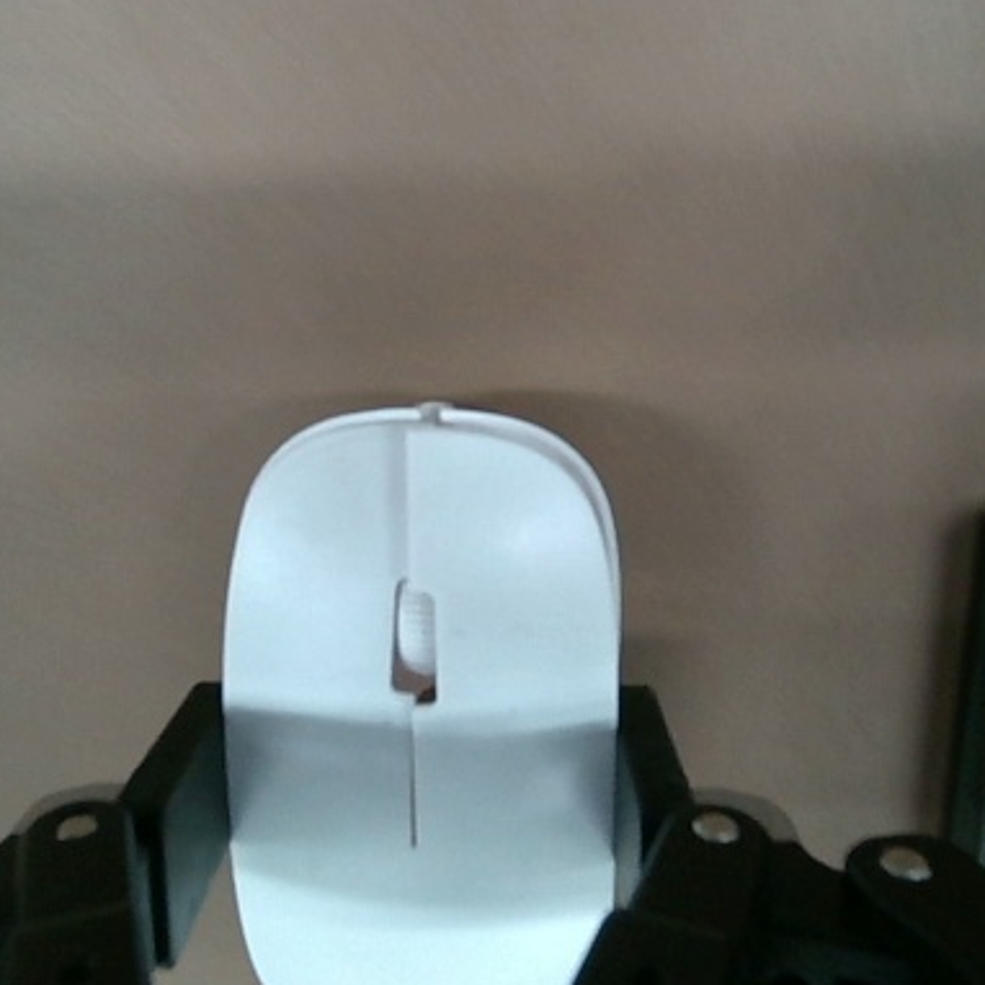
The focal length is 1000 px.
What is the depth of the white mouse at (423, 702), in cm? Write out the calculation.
Real span ~ 5.5 cm
Endpoints: (225, 702), (617, 702)
Span in pixels = 617 - 225 = 392 px
Distance from the camera = focal length * real span / span in pixels = 1000 * 5.5 / 392 = 14.0 cm
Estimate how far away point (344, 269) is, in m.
0.156
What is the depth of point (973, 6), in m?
0.140
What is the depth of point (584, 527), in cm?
13.4
